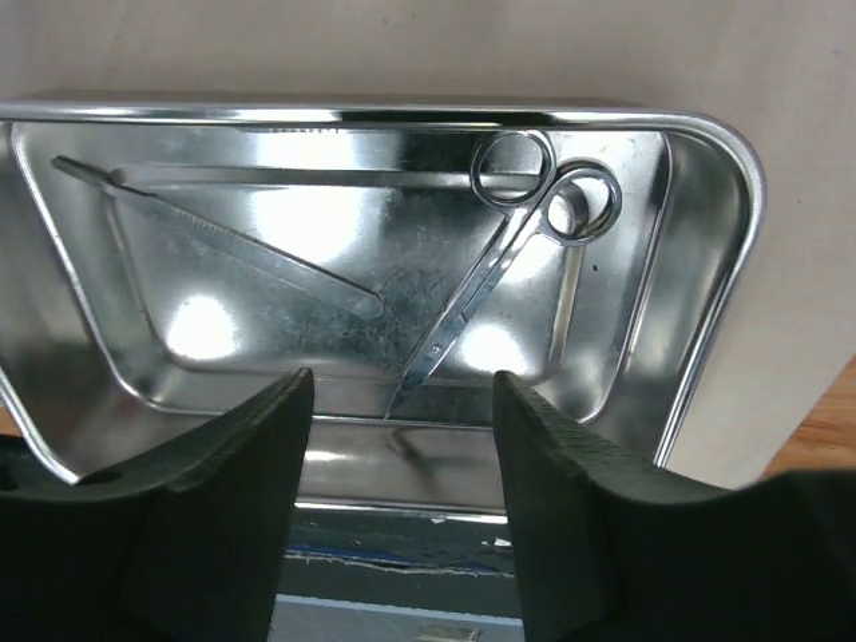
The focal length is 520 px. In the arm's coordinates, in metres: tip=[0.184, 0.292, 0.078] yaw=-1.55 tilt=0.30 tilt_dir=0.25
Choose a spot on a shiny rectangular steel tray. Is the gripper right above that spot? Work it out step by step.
Shiny rectangular steel tray: at (138, 331)
Going straight down, the gripper lands at: (418, 282)
Error right in the image: about -0.121 m
Error up in the image: about -0.028 m
Image right, in the arm's axes = (cos(yaw), sin(yaw)) = (cos(-1.55), sin(-1.55)) = (0.021, -1.000)
Image up, in the arm's axes = (-sin(yaw), cos(yaw)) = (1.000, 0.021)
Move = error right * image right + error up * image up = -0.121 * (0.021, -1.000) + (-0.028) * (1.000, 0.021) = (-0.031, 0.120) m
Goal = tip + move = (0.184, 0.292) + (-0.031, 0.120) = (0.153, 0.412) m
Distance to move = sqrt((-0.031)^2 + 0.120^2) = 0.124 m
Lined up (within 0.02 m)? 0.124 >= 0.02, so no
